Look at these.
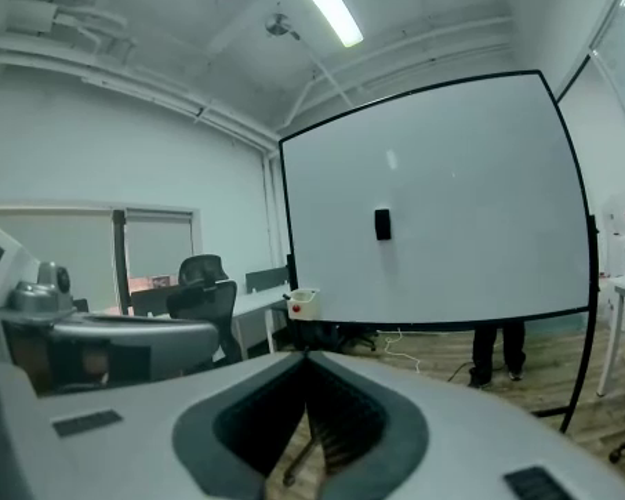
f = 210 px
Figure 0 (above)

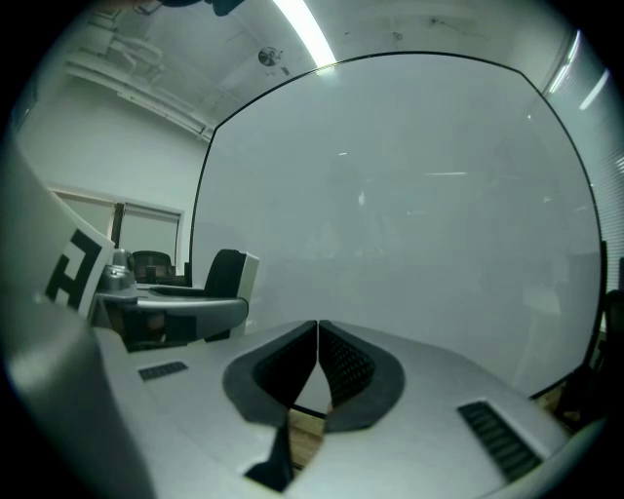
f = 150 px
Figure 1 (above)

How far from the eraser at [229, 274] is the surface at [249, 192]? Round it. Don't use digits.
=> Twenty-three centimetres
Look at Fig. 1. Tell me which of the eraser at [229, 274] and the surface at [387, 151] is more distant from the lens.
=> The surface at [387, 151]
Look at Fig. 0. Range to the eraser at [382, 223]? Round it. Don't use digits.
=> Seventy-two centimetres
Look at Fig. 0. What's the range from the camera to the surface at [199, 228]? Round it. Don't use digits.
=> Two hundred twelve centimetres
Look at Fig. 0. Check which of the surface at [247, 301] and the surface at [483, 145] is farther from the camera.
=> The surface at [247, 301]
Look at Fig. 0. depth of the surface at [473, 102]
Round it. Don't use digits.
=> Fifty-six centimetres
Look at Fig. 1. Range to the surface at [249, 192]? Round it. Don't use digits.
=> Thirty centimetres
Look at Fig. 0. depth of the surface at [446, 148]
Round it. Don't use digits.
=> Sixty-two centimetres
